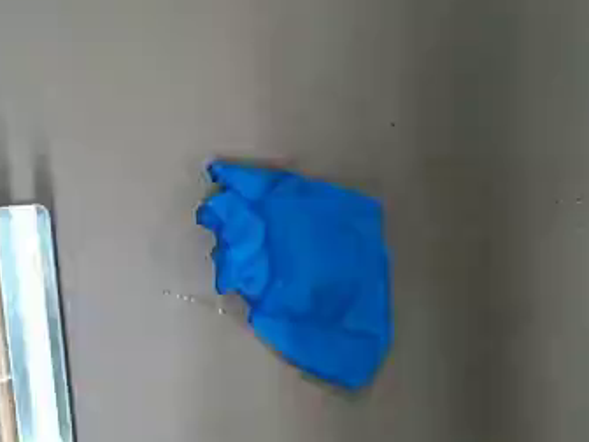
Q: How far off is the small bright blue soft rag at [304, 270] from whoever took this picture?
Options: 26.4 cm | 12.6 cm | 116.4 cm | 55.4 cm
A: 55.4 cm
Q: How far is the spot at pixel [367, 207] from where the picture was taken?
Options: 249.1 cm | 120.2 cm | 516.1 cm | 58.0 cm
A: 58.0 cm
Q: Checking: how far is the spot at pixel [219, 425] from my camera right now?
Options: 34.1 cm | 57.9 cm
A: 57.9 cm
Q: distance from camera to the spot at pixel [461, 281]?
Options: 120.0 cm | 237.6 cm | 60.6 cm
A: 60.6 cm
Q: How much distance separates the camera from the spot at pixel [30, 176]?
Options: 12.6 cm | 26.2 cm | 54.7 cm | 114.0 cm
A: 54.7 cm
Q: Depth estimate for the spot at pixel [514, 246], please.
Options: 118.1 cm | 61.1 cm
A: 61.1 cm
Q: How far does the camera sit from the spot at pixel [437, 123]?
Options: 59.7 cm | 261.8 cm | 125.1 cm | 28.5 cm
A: 59.7 cm
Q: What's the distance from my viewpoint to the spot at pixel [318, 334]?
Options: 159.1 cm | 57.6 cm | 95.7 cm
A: 57.6 cm
